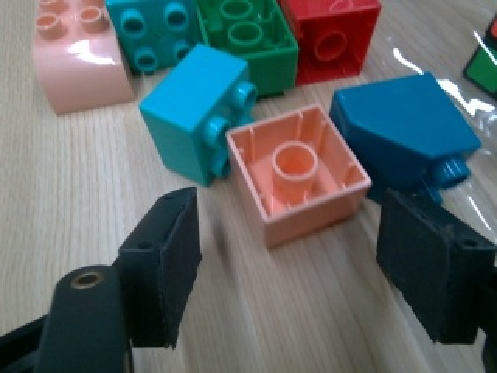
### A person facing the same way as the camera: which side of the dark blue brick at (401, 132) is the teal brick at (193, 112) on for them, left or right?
Left

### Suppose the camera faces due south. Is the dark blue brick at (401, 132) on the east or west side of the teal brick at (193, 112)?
West

